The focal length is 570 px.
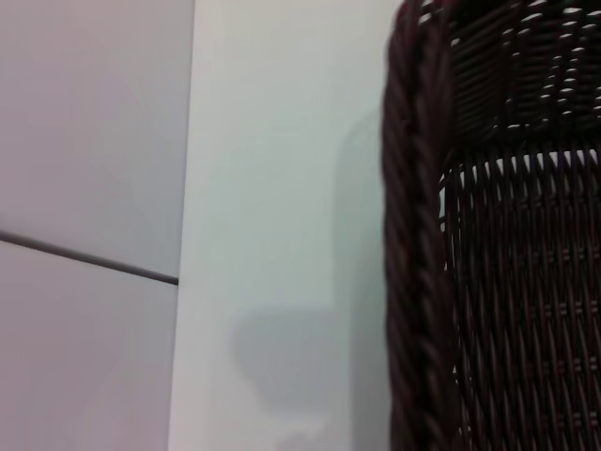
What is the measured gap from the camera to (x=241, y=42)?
38.1 cm

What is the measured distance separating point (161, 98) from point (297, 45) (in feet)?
0.32

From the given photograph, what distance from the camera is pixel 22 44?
22.5 cm

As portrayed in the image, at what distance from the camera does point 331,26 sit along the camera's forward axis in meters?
0.36

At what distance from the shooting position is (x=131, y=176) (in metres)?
0.30

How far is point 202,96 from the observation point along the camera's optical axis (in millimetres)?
382

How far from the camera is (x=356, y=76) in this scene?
35.4 centimetres

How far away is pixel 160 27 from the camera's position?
0.33 m

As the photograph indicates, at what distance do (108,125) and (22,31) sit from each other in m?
0.06

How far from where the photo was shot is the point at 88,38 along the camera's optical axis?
265mm

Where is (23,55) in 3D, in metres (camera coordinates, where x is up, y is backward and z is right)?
(0.067, -0.226, -0.106)

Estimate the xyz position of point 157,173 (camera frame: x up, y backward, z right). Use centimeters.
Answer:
(3.2, -33.1, -7.9)

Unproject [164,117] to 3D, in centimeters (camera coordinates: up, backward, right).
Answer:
(6.5, -33.8, -7.6)

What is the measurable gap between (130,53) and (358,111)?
13.6cm

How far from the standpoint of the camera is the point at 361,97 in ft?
1.15

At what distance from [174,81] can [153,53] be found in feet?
0.10

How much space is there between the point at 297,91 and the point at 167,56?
8.2 cm
